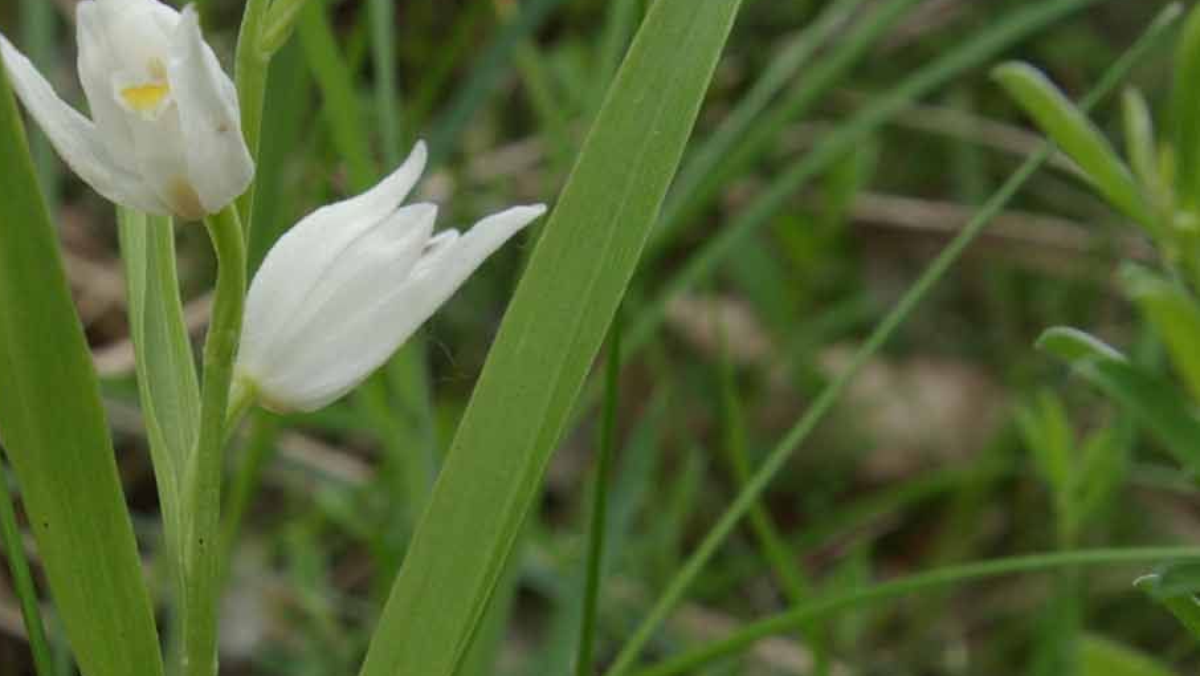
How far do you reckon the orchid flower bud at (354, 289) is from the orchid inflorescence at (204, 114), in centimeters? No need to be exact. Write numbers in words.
two centimetres
